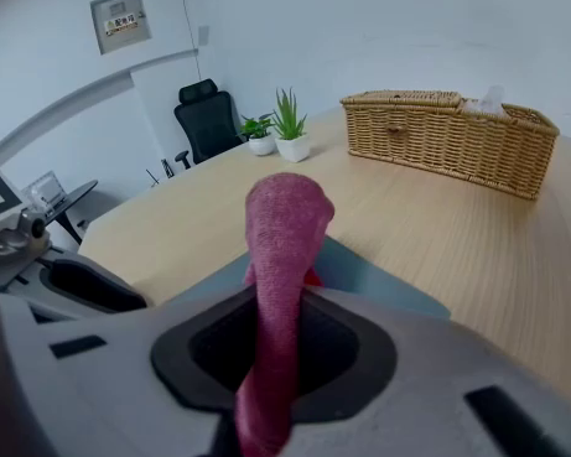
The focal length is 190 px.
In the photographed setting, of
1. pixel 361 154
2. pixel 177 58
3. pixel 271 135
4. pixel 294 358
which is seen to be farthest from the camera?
pixel 177 58

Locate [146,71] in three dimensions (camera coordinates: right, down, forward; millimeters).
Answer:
(-1303, -1403, 1070)

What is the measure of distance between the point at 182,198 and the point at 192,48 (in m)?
2.02

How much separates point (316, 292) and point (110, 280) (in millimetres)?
185

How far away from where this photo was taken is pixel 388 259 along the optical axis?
15.4cm

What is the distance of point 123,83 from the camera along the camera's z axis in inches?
40.05

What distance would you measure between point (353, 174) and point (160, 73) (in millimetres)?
2071

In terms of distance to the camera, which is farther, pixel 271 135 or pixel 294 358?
pixel 271 135

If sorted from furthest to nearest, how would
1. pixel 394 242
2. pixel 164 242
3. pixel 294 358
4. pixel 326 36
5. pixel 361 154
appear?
1. pixel 326 36
2. pixel 361 154
3. pixel 164 242
4. pixel 394 242
5. pixel 294 358

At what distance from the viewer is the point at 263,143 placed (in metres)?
0.38

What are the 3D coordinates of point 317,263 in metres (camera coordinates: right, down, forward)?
(0.026, 0.029, 0.154)

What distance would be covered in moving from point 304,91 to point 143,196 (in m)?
0.98

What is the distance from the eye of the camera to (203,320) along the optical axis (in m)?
0.07

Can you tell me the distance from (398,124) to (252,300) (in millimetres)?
283

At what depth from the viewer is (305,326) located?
8.9cm

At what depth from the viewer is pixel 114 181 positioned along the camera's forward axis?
139.8 cm

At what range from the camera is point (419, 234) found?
0.532 ft

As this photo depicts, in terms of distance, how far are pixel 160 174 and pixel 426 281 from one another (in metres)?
2.15

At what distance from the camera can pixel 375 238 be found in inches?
6.83

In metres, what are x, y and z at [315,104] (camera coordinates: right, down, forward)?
(0.176, -0.682, 0.885)

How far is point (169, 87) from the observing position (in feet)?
4.17

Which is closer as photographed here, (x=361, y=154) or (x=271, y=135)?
(x=361, y=154)

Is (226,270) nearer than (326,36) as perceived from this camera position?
Yes
